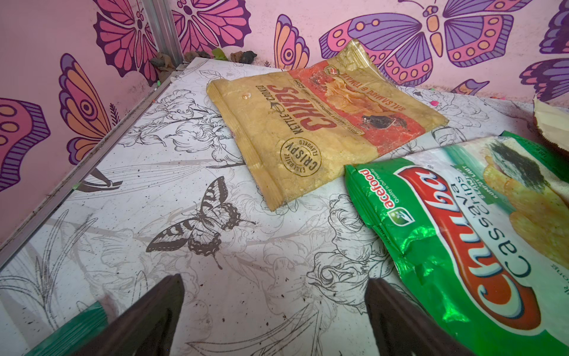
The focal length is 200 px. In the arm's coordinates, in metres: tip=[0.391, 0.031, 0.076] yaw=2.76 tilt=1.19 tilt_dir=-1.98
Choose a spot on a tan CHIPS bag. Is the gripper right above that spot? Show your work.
Tan CHIPS bag: at (324, 116)
Going straight down, the gripper lands at: (270, 313)
Gap right in the image ≈ 0.068 m
Gap up in the image ≈ 0.202 m
Image right, in the arm's axes = (cos(yaw), sin(yaw)) = (cos(2.76), sin(2.76)) = (-0.928, 0.372)
Image up, in the arm's axes = (-sin(yaw), cos(yaw)) = (-0.372, -0.928)
Move = gap right · image right + gap up · image up = 0.068 · (-0.928, 0.372) + 0.202 · (-0.372, -0.928) = (-0.138, -0.162) m
Target = tip + move = (0.391, 0.031) + (-0.138, -0.162) = (0.253, -0.131) m
Distance to move = √((-0.138)² + (-0.162)²) = 0.213 m
Lined up (within 0.02 m)? 0.213 ≥ 0.02, so no
